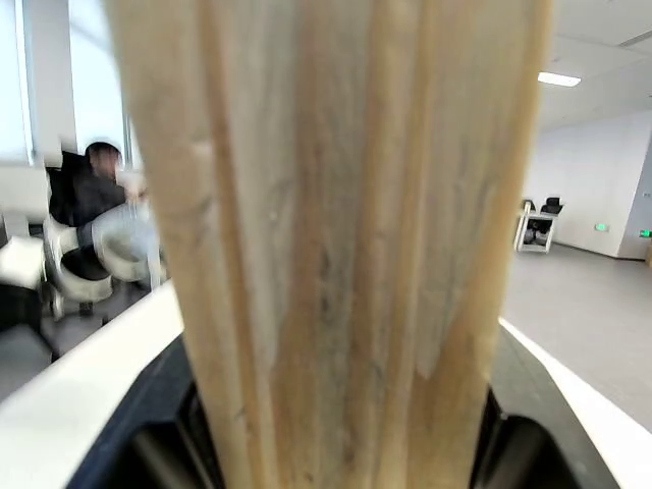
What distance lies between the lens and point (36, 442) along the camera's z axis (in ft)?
0.902

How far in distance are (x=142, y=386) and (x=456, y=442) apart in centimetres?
6.2

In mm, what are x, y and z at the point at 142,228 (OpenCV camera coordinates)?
(-194, -30, 308)

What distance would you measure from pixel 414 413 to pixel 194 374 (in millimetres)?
43

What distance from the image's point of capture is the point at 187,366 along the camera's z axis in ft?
0.208

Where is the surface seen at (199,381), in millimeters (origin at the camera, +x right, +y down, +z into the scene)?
(-26, 23, 58)

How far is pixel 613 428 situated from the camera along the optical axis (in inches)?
14.23

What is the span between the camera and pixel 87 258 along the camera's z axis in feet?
1.084

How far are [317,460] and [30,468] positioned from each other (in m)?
0.342

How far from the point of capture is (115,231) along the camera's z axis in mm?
320

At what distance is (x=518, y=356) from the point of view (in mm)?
66

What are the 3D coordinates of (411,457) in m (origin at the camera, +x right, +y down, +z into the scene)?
(0.015, 0.040, 0.063)

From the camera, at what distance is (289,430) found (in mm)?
60

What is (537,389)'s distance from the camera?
0.059 metres

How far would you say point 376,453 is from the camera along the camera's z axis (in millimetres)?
62

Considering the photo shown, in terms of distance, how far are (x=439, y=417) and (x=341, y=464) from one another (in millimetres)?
23

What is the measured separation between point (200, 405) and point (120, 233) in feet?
1.080
